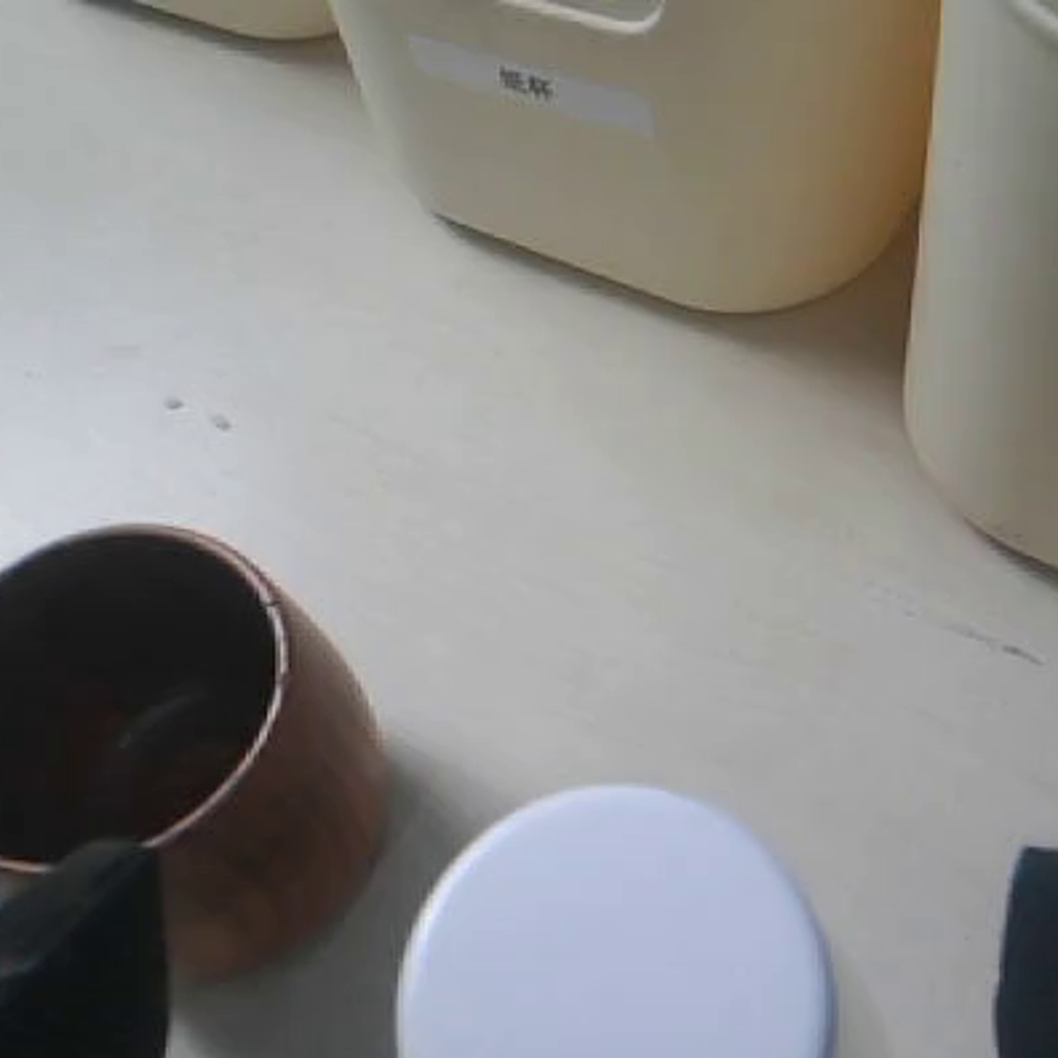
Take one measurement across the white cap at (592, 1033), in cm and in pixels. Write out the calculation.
True span ≈ 3.8 cm
Edges: (396, 1033), (834, 1033)
Span in the image = 834 − 396 = 438 px
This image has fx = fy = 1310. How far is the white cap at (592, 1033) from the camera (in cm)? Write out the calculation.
Distance from the camera = focal length × true span / span in the image = 1310 × 3.8 / 438 = 11.4 cm
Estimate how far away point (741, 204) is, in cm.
31.6
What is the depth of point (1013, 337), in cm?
25.0
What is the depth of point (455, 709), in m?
0.305
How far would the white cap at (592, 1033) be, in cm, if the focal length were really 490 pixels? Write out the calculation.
Distance from the camera = focal length × true span / span in the image = 490 × 3.8 / 438 = 4.3 cm
